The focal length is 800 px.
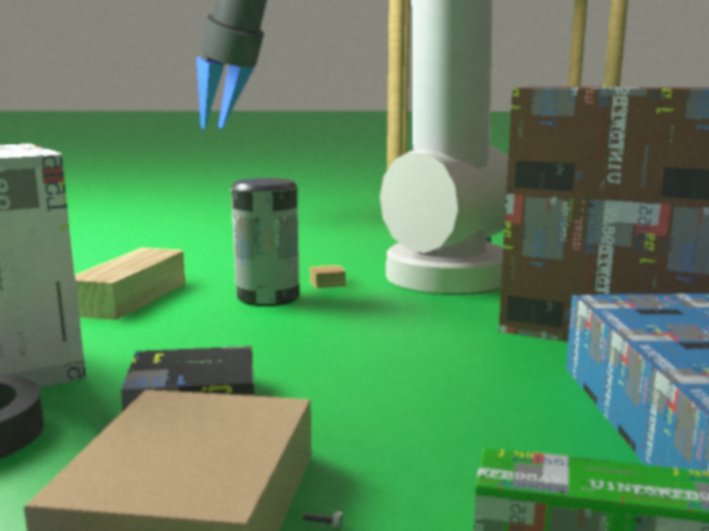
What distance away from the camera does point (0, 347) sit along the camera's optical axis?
1.888 ft

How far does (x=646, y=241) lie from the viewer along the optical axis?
2.142 ft

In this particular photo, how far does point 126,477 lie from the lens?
384mm

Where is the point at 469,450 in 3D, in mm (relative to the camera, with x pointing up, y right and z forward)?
(-116, 72, 495)

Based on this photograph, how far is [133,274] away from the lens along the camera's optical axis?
793mm

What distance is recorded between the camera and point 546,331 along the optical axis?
0.71 metres

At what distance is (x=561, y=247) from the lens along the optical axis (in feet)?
2.25

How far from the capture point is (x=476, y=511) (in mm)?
374

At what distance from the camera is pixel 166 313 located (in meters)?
0.79

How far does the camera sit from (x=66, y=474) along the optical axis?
387 mm

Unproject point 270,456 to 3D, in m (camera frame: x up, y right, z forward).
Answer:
(-0.098, -0.043, 0.406)
